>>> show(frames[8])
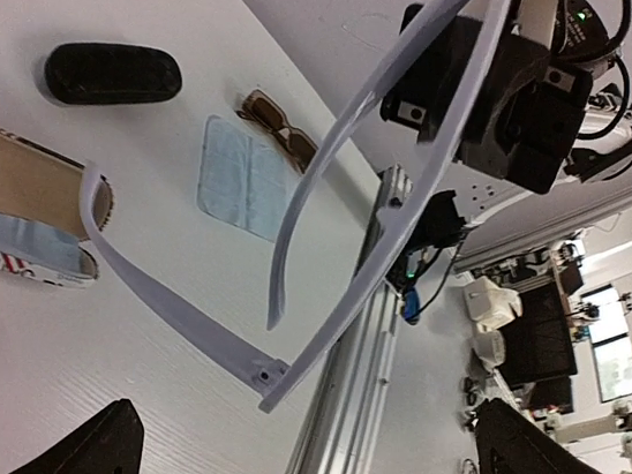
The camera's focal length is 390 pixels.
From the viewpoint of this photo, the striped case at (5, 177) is 222 mm away.
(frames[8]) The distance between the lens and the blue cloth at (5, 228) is 225 mm.
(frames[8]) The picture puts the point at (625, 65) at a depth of 533 mm.
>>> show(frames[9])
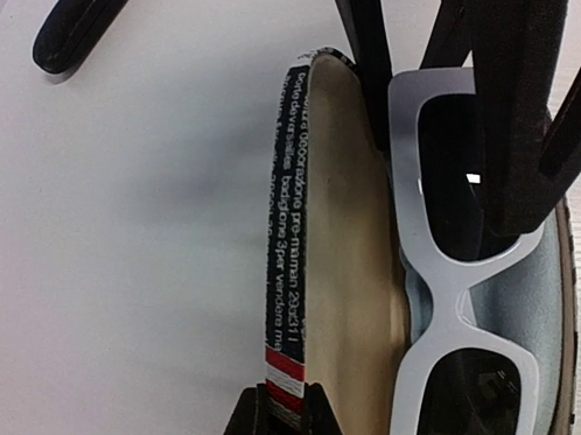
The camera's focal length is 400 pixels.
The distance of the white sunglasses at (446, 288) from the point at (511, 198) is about 36 mm.
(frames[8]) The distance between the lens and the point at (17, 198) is 234 mm.
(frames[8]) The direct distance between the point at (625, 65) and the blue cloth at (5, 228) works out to 925 mm.
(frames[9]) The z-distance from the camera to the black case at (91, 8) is 272 mm.
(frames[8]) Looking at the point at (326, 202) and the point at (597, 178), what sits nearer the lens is the point at (597, 178).
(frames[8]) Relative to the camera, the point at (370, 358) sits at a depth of 530 mm.
